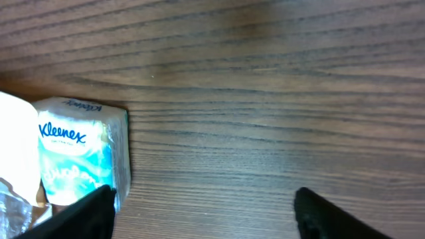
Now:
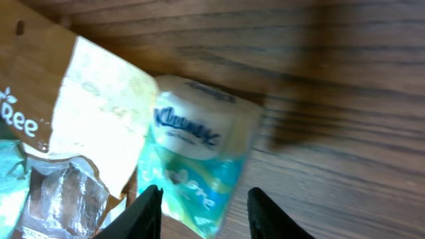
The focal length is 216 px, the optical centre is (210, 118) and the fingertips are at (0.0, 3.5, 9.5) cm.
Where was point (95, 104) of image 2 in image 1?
out of view
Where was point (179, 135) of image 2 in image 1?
[60, 141]
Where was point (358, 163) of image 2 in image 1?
[197, 137]
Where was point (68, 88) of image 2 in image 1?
out of view
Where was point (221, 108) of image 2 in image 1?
[87, 116]
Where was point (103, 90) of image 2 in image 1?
out of view
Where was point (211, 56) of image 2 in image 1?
[81, 79]
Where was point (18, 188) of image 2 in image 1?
out of view
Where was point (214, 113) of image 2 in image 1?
[80, 120]
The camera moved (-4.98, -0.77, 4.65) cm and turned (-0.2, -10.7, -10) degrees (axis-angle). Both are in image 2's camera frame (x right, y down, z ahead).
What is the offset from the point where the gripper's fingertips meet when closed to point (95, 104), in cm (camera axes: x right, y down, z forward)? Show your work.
Same point in image 1: out of view, so can't triangulate
Depth ≈ 10.0 cm
Right of the camera = (x − centre x) × depth / focal length = (95 − 210) × 10.0 / 216 = -5.3 cm
Down from the camera = (y − centre y) × depth / focal length = (104 − 118) × 10.0 / 216 = -0.6 cm
From the fingertips = (right, down, depth) − fingertips = (-5.3, -0.6, 10.0) − (0.0, 3.5, 9.5) = (-5.3, -4.1, 0.5) cm
Would closing now pinch that exact spot? no
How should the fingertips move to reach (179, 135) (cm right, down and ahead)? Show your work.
Same point in image 1: (60, 141)
Lens distortion: small
Without the rotation = (60, 141) rotated by (0.2, 10.7, 10) degrees = (112, 118)
Shift in x = 112 − 179 = -67 px
Pixels from centre = 112 − 210 = -98 px
Depth = (focal length × move right − pixels from centre × move ahead) / shift = (216 × (-4.98) − (-98) × 4.65) / (-67) = (-1075.68 − (-455.7)) / (-67) = -619.98 / (-67) = 9.3 cm
Right of the camera = (x − centre x) × depth / focal length = (179 − 210) × 9.3 / 216 = -1.3 cm
Down from the camera = (y − centre y) × depth / focal length = (135 − 118) × 9.3 / 216 = 0.7 cm
From the fingertips = (right, down, depth) − fingertips = (-1.3, 0.7, 9.3) − (0.0, 3.5, 9.5) = (-1.3, -2.8, -0.2) cm
Would closing now pinch that exact spot? no
